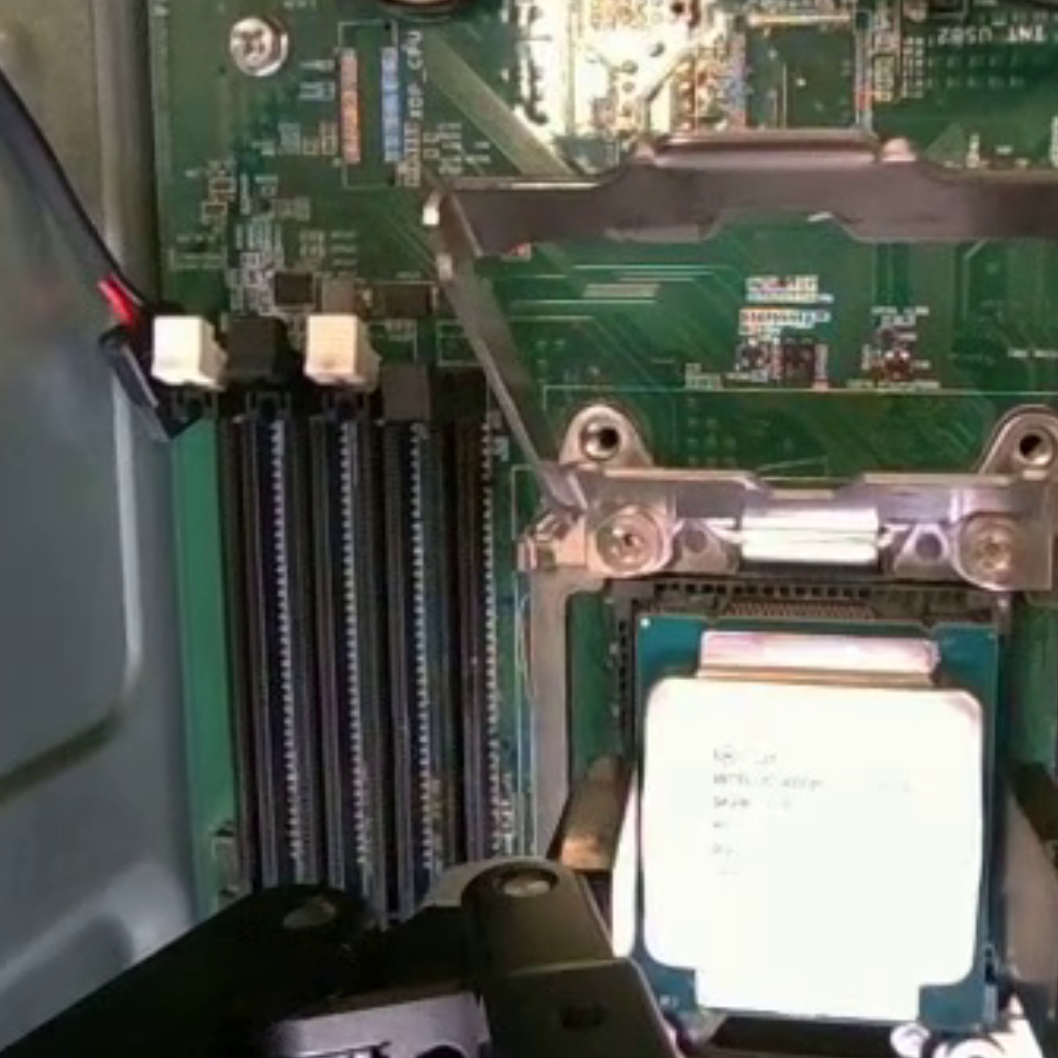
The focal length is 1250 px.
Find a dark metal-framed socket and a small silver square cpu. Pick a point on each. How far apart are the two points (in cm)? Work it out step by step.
Dark metal-framed socket: pixel (794, 538), depth ≈ 15.8 cm
Small silver square cpu: pixel (813, 829), depth ≈ 14.6 cm
Gap across the image ≈ 3.4 cm
Depth gap = 15.8 − 14.6 = 1.2 cm
Total distance = √(gap across the image² + depth gap²) = √(3.4² + 1.2²) = 3.6 cm
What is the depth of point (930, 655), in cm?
15.2
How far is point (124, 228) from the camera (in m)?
0.167
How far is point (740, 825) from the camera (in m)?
0.147
